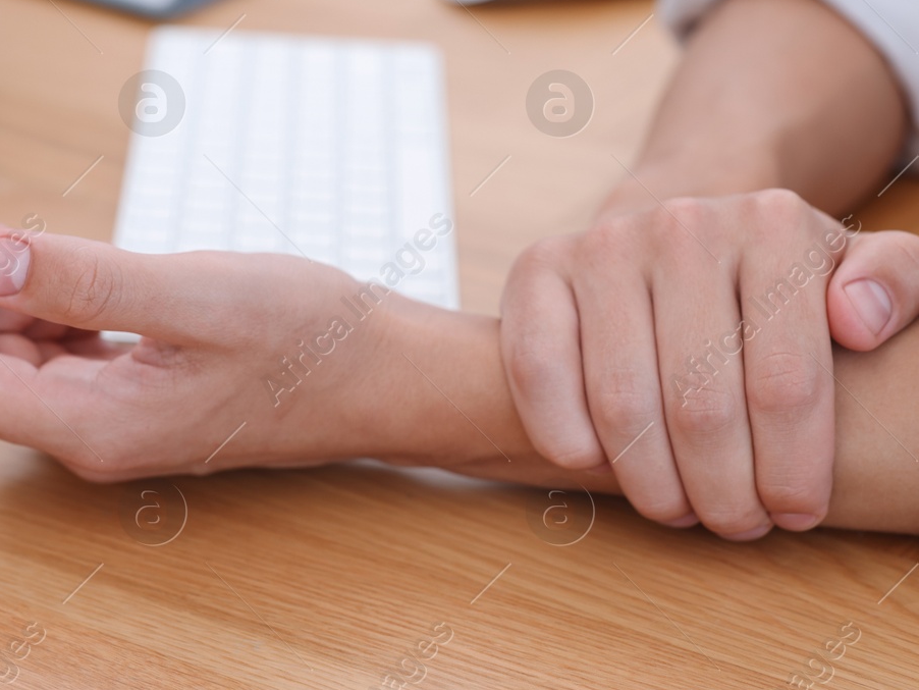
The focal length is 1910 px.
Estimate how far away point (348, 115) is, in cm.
74.5
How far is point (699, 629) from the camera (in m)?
0.543
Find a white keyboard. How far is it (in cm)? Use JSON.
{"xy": [296, 156], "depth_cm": 71.3}
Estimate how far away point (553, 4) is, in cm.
87.5
